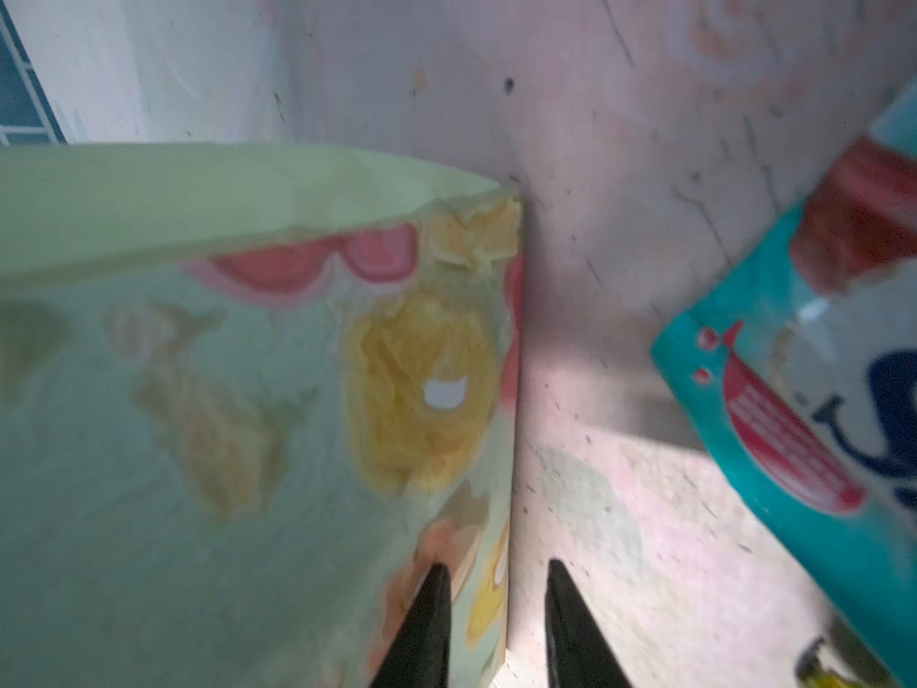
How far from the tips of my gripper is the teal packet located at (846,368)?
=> 8.2 centimeters
